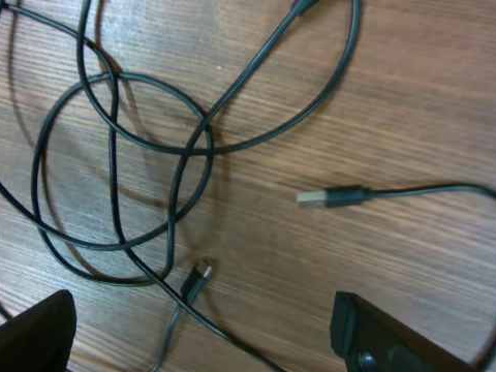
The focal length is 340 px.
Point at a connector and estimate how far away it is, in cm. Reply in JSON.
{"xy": [348, 195], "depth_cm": 15.5}
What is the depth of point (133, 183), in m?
0.186
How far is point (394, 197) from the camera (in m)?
0.155
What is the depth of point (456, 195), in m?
0.148
